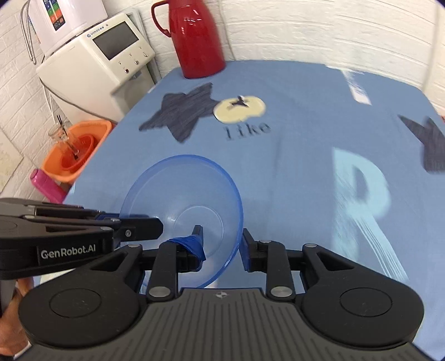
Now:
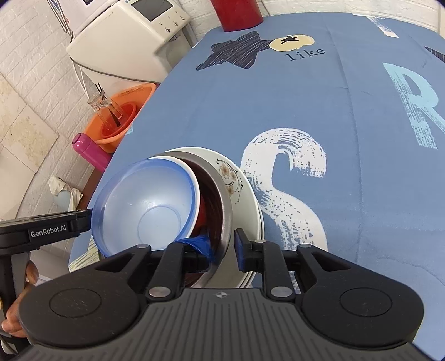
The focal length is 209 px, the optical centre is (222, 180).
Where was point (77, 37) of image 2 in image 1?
[45, 61]
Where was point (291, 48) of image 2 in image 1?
[234, 119]
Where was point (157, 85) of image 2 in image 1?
[113, 125]
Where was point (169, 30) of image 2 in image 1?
[127, 71]
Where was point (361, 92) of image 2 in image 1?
[287, 199]
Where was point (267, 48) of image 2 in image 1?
[210, 114]
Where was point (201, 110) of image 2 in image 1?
[127, 191]
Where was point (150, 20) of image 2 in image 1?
[109, 58]
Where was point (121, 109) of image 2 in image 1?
[78, 143]
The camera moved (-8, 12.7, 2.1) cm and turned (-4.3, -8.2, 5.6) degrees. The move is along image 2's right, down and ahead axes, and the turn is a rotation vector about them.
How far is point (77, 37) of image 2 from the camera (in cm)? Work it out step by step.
Same point in image 1: (45, 61)
Lens distortion: too large to triangulate
Depth ~ 49.3 cm
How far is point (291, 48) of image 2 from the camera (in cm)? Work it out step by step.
Same point in image 1: (234, 119)
Lens distortion: too large to triangulate
Depth ~ 36.2 cm
